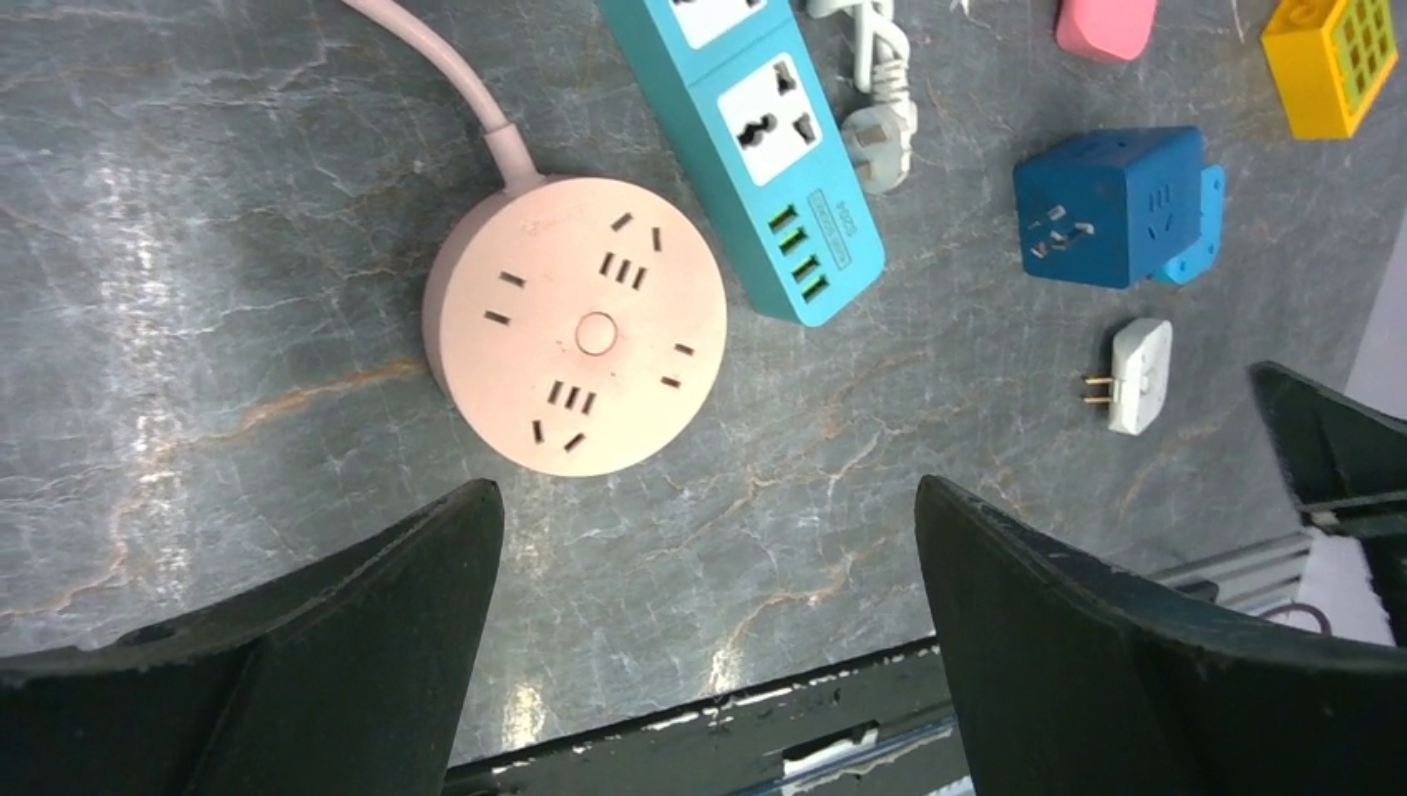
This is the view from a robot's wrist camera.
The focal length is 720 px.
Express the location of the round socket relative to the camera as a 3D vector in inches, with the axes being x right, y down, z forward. [-1.8, -1.4, 9.0]
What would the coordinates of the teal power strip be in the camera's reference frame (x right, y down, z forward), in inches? [0.0, -4.4, 9.1]
